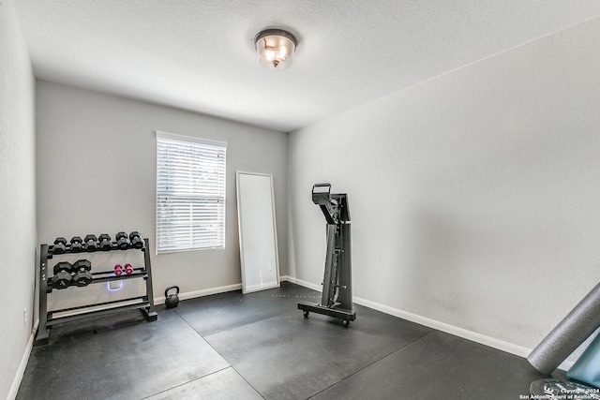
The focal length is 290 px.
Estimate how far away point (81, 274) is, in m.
2.84
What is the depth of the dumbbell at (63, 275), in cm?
276.4
